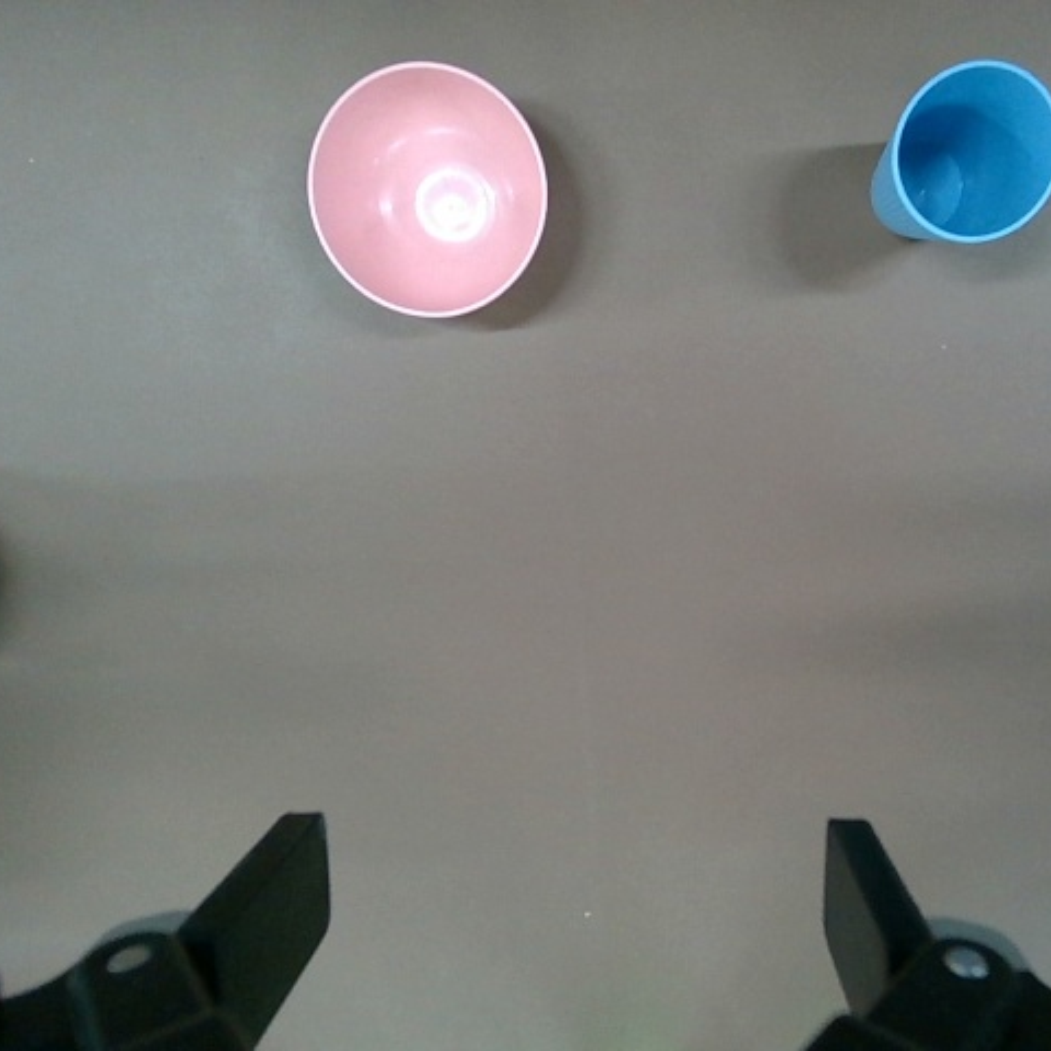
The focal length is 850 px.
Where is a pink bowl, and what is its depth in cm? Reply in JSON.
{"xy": [428, 176], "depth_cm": 50.8}
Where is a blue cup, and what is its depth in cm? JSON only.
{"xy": [973, 158], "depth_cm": 48.4}
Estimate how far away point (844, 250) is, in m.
0.520
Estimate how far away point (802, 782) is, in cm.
59.9
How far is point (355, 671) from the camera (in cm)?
59.3
